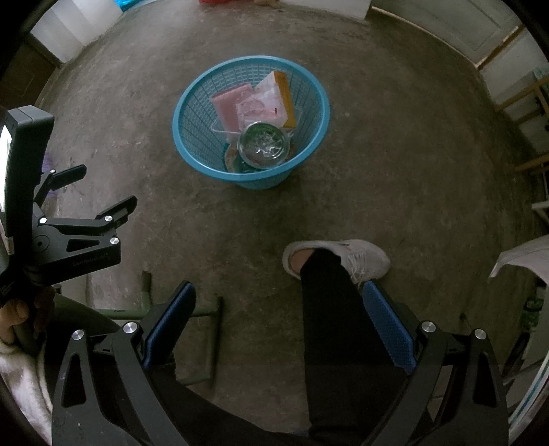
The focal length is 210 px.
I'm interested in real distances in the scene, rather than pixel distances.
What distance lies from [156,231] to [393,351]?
1.862ft

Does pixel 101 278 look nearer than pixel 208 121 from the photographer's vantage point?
No

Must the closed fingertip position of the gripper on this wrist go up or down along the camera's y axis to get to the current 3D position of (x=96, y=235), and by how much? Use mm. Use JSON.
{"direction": "up", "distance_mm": 32}

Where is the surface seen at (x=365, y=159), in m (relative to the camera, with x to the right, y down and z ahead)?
(0.226, -0.183, 0.502)

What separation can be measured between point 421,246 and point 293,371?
48.5 centimetres

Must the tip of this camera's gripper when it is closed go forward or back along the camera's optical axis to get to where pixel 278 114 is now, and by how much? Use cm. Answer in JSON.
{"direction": "forward", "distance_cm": 15.9}

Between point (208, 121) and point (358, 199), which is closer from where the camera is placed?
point (208, 121)

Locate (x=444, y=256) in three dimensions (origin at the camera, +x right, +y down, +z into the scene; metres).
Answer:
(0.491, 0.079, 0.485)

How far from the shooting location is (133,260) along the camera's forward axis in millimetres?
495

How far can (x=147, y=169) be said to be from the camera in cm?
50.8

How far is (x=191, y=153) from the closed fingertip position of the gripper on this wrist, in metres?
0.260

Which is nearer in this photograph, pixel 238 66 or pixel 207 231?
pixel 238 66

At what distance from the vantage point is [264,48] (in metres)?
0.528

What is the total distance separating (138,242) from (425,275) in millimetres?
802

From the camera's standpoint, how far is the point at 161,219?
499 mm

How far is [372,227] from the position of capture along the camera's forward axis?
49.3 centimetres

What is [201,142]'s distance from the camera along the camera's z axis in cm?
35.8

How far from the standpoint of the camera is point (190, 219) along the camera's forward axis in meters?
0.498

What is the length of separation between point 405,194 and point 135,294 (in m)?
0.800

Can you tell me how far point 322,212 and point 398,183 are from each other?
235mm

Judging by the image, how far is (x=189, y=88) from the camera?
293 millimetres

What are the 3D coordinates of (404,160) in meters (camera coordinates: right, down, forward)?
(0.354, -0.193, 0.501)

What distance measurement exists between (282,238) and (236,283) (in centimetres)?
15.1

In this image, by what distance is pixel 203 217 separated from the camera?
1.634 ft

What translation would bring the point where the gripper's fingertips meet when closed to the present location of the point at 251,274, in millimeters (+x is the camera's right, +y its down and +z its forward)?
(-64, 69, 361)
